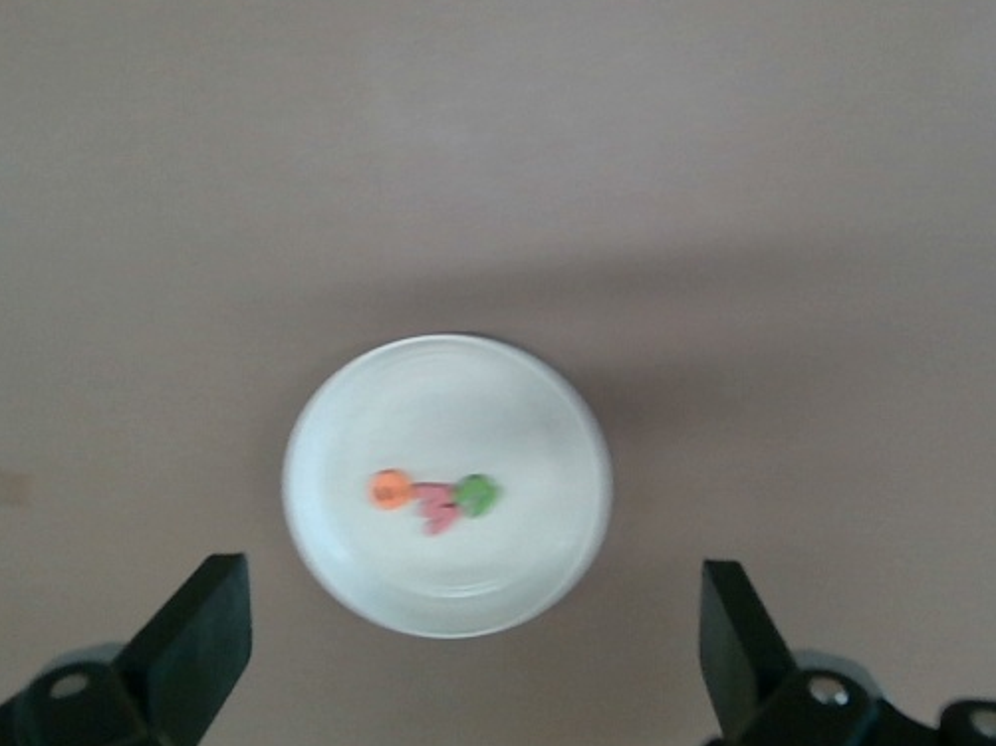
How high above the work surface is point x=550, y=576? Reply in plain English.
Point x=550, y=576 is 1.9 cm above the work surface.
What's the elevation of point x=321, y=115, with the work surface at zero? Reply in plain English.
Relative to the work surface, the height of point x=321, y=115 is 0.0 cm.
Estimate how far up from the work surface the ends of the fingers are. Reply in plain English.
To bring its tips level with the work surface, the hand must descend 32.5 cm.
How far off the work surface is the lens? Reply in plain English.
The lens's height over the work surface is 47.9 cm.
